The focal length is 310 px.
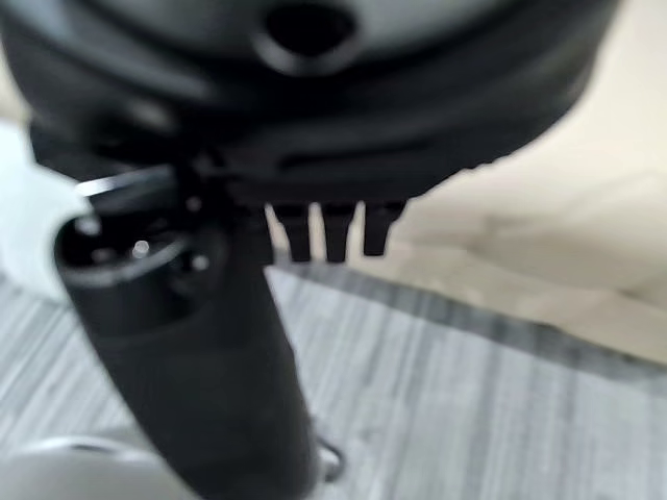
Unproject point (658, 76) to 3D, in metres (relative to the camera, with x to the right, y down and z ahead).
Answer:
(0.319, -0.181, 0.299)

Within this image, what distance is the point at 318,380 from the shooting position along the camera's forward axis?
26.22 inches

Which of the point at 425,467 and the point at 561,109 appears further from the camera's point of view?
the point at 425,467

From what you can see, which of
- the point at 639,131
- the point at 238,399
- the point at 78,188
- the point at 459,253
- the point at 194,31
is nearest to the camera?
the point at 194,31

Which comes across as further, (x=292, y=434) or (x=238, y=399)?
(x=292, y=434)

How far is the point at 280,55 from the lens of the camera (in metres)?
0.04

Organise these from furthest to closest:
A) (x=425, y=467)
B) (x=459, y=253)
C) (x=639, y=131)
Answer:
(x=425, y=467)
(x=459, y=253)
(x=639, y=131)

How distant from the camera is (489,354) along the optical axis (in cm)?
63.0

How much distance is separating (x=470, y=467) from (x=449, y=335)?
0.23 m

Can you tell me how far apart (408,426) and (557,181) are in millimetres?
503

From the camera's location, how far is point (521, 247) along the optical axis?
0.35 m

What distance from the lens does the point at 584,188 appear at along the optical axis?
0.29 metres

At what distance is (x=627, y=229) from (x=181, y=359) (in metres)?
0.37

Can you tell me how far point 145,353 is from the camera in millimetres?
79

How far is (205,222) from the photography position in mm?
77

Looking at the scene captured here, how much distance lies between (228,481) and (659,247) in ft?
1.27

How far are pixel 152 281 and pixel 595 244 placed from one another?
38.2 centimetres

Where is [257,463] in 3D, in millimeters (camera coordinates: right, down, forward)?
(-26, 70, 109)

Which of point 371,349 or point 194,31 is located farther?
point 371,349

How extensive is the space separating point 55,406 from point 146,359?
950 millimetres

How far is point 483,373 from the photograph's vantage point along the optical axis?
0.62 meters

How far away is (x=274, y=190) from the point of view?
0.07m

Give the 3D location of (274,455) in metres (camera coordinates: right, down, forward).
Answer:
(-0.021, 0.070, 0.113)
